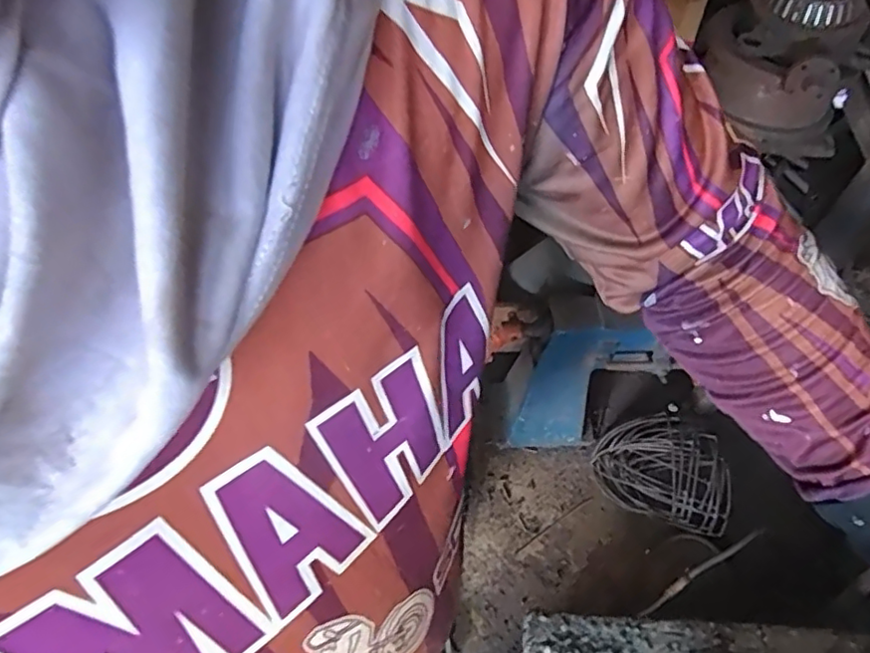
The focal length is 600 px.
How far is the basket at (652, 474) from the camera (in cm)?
134.7
